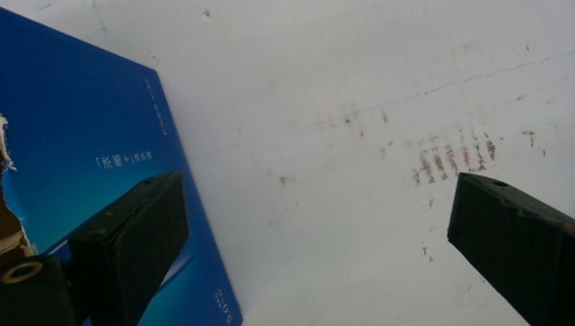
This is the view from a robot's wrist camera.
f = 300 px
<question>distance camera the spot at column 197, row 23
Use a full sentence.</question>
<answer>In camera coordinates, the spot at column 197, row 23 has a depth of 25.0 centimeters.</answer>
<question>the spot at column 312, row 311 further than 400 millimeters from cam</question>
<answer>No</answer>
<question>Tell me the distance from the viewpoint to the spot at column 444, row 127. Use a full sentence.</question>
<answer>The spot at column 444, row 127 lies at roughly 25.0 centimeters from the camera.</answer>
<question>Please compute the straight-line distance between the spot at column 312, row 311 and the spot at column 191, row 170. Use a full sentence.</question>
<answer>The vector from the spot at column 312, row 311 to the spot at column 191, row 170 has a length of 17.6 centimeters.</answer>
